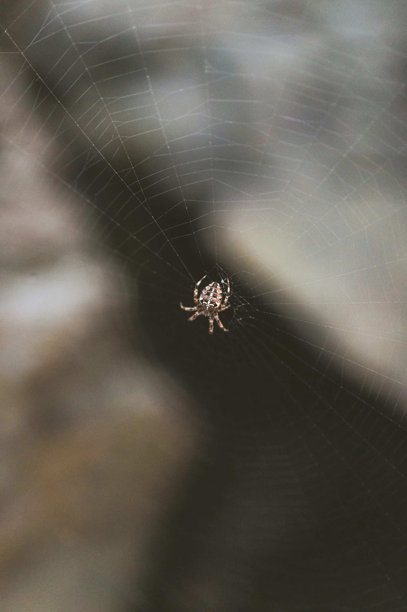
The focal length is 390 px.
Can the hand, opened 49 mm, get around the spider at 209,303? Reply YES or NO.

YES

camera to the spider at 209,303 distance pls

167 mm

